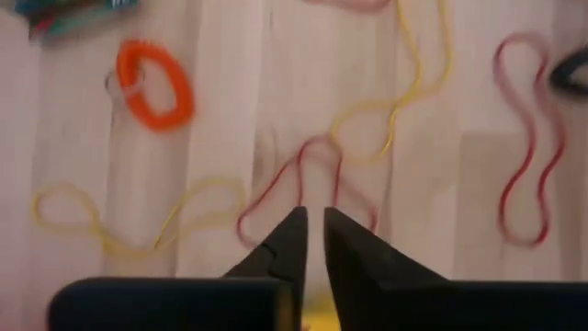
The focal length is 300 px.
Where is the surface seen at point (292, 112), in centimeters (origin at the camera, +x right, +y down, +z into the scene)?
(0.0, -3.6, 19.7)

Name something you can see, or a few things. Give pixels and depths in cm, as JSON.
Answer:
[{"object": "orange coil", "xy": [154, 84], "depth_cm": 19.2}]

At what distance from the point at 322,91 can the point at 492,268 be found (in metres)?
0.167

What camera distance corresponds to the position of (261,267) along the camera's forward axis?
0.063m

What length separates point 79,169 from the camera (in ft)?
0.617

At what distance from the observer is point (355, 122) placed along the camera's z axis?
0.199m

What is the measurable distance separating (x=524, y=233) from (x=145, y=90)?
0.272 metres

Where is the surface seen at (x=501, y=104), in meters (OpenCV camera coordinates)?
(0.145, -0.044, 0.206)

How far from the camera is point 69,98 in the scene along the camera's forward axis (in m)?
0.189

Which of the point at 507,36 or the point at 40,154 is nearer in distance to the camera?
the point at 40,154

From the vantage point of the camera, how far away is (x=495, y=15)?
0.679ft

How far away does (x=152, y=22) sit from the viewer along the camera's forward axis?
19.3 centimetres

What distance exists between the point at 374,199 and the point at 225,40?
14.3cm

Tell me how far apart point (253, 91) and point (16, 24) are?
153mm

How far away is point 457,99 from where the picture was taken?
0.204 metres

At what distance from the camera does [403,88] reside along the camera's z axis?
0.662ft
